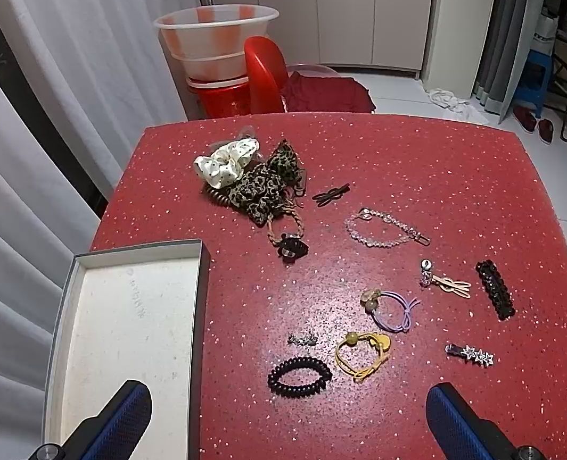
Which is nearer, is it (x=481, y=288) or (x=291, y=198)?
(x=481, y=288)

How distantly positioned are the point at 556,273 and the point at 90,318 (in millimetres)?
658

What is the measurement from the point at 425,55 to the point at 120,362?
1941mm

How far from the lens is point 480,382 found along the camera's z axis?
0.283 metres

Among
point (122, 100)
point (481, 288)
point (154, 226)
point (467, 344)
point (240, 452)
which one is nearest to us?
point (240, 452)

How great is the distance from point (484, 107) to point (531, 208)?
1.471 metres

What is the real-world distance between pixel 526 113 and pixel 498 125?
0.853ft

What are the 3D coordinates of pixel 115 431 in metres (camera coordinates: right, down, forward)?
(-0.050, 0.056, 0.072)

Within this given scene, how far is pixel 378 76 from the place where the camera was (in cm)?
173.6

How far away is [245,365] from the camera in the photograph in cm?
32.5

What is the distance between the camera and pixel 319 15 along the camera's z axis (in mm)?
1435

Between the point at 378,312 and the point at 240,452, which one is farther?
the point at 378,312

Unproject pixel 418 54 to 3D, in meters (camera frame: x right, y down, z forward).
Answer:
(0.736, -1.024, 1.546)

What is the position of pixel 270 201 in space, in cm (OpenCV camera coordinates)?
(-1.7, -3.7, 42.2)

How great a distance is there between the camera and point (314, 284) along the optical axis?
37.5 cm

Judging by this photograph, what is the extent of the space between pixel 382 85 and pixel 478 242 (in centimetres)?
156.5

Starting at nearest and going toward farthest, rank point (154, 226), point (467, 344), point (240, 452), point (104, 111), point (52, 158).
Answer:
point (240, 452) < point (467, 344) < point (154, 226) < point (52, 158) < point (104, 111)

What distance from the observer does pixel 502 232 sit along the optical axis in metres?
0.395

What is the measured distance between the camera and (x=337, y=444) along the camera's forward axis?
26.6 cm

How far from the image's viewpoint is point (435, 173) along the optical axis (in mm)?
468

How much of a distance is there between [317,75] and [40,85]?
1.300 metres

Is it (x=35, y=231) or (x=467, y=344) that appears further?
(x=35, y=231)

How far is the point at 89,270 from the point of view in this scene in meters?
0.421
